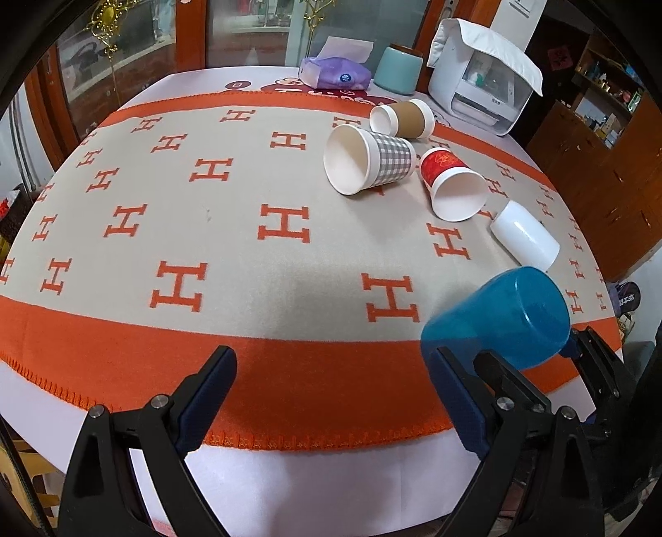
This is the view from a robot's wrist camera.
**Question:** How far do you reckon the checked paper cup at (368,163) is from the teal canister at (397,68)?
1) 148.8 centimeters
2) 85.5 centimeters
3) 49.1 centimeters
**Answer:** 3)

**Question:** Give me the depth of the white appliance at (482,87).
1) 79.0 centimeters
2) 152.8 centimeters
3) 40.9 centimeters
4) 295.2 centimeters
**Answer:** 3)

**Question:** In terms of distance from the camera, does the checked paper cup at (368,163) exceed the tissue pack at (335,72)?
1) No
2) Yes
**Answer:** 1)

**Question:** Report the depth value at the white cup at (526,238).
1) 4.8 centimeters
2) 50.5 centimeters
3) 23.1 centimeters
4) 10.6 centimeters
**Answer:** 3)

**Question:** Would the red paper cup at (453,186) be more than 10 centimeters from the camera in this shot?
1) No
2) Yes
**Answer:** 2)

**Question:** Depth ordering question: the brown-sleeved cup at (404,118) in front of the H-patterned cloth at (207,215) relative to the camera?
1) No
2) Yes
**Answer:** 1)

